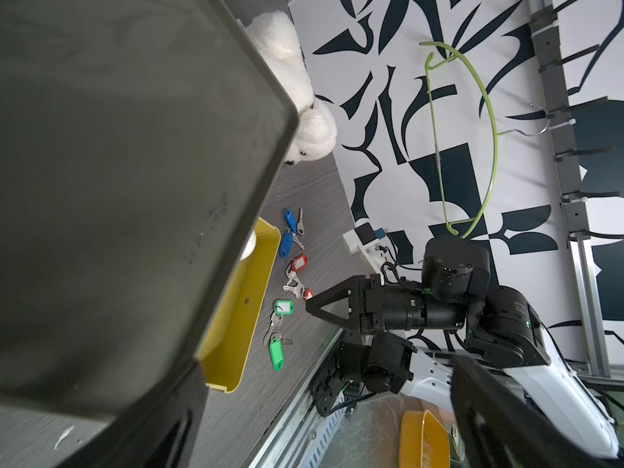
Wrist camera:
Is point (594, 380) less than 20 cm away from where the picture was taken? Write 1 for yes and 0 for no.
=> 0
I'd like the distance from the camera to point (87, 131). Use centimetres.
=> ~10.6 cm.
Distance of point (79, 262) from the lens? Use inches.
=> ~3.9 in.
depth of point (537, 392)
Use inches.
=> ~12.5 in.
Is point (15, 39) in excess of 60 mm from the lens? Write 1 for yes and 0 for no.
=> 1
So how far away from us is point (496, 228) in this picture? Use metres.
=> ~0.594 m.
